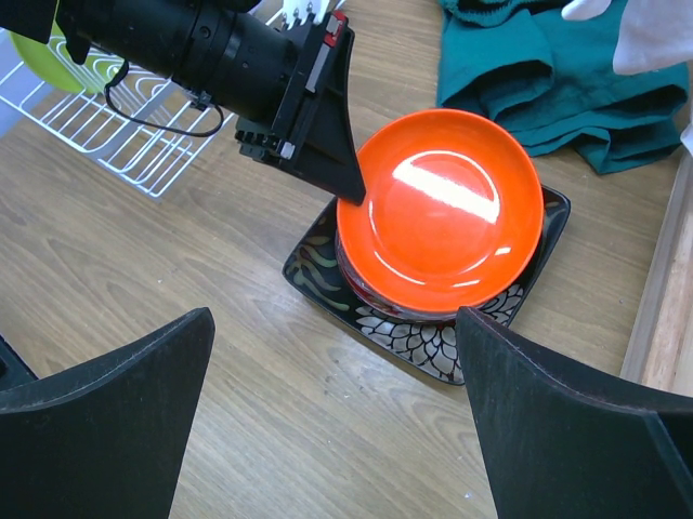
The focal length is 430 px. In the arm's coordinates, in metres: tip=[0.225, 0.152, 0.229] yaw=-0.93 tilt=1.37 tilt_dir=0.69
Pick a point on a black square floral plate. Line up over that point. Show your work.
Black square floral plate: pixel (425, 346)
Where the gripper would land: (397, 413)
Offset right in the image ≈ 0.026 m
Offset up in the image ≈ 0.047 m
Image right, in the arm's axes = (cos(yaw), sin(yaw)) = (cos(-0.93), sin(-0.93)) = (0.598, -0.802)
Image up, in the arm's axes = (-sin(yaw), cos(yaw)) = (0.802, 0.598)
Move = offset right × image right + offset up × image up = 0.026 × (0.598, -0.802) + 0.047 × (0.802, 0.598) = (0.053, 0.007) m
New position = tip + move = (0.225, 0.152) + (0.053, 0.007) = (0.278, 0.159) m
Distance to move = √(0.053² + 0.007²) = 0.053 m
Lined up already (within 0.02 m)? 0.053 ≥ 0.02, so no
